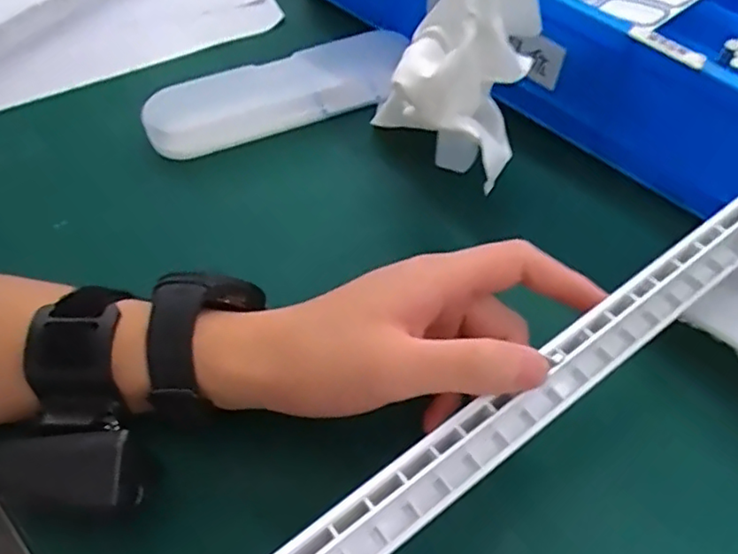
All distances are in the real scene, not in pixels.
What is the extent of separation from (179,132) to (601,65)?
0.245 m

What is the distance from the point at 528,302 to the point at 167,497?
17.8cm

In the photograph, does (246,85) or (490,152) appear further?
(246,85)

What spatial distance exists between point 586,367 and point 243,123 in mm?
247

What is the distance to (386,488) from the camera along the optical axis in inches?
8.85

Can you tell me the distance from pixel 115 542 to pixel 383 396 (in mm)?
132

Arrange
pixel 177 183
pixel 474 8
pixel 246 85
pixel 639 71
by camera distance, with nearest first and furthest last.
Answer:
1. pixel 474 8
2. pixel 639 71
3. pixel 246 85
4. pixel 177 183

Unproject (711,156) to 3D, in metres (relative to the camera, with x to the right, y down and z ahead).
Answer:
(0.178, -0.063, 0.327)

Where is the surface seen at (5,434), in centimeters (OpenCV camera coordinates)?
(-16.0, 6.9, 27.8)

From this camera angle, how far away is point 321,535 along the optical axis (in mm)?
214

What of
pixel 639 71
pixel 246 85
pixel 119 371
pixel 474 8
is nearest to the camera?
pixel 119 371

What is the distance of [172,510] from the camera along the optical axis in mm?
272

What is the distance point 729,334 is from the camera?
0.288 metres

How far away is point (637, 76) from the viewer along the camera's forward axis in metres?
0.328

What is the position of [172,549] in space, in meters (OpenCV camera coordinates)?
(-0.083, 0.116, 0.268)

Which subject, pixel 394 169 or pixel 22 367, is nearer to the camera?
pixel 22 367

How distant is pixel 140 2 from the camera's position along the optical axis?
46.6 centimetres

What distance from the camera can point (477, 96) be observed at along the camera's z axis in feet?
1.012

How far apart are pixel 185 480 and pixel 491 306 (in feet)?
0.506

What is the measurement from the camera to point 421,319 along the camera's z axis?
253 mm

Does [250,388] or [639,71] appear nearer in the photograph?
[250,388]

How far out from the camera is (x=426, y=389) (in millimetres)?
232
